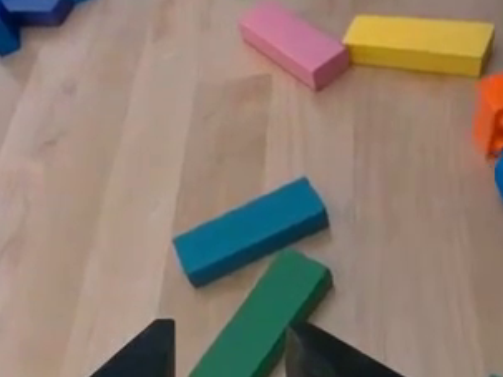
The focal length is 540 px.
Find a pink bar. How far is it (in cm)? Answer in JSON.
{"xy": [296, 42], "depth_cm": 30.8}
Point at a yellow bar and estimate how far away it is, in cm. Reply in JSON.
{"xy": [417, 42], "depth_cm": 27.9}
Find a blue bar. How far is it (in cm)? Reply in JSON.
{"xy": [251, 230], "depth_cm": 25.5}
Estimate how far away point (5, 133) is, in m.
0.382
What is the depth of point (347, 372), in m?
0.081
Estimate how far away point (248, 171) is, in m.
0.292
